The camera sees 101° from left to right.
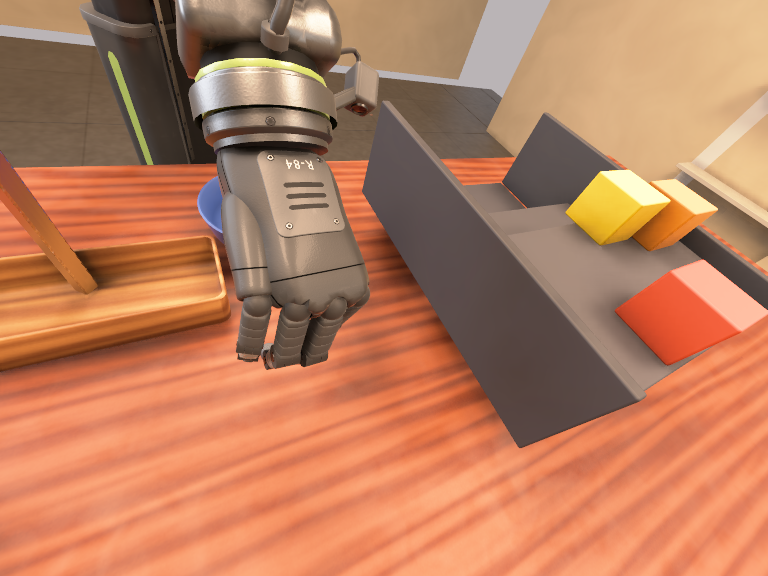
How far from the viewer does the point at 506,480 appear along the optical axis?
1.002ft

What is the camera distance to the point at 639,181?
0.298 metres

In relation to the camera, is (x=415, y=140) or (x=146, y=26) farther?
(x=146, y=26)

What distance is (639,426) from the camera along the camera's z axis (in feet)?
1.251

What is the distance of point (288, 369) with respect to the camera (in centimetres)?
32.0

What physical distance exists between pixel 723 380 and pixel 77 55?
3.410 m

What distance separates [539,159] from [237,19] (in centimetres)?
47.7

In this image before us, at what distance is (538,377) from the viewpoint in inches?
9.15

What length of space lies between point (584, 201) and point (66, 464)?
0.491 metres

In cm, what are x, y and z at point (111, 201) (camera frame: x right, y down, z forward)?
(-34.3, -10.9, 39.7)

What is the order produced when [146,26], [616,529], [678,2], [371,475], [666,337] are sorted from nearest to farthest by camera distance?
[666,337] < [371,475] < [616,529] < [146,26] < [678,2]

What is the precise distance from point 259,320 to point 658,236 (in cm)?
37.4

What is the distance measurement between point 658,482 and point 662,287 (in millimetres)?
268

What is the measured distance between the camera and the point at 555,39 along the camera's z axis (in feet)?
7.486

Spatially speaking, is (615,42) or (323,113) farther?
(615,42)

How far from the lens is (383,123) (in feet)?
1.152

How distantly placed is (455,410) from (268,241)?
0.280m

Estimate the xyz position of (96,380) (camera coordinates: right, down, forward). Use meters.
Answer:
(-0.250, 0.080, 0.274)

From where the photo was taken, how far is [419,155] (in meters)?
0.305

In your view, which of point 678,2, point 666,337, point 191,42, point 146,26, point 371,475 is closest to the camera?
point 191,42

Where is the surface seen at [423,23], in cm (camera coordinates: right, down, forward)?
(39.2, -262.2, 312.4)

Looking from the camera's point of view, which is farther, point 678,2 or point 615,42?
point 615,42

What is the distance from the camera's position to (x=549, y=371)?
0.223 metres
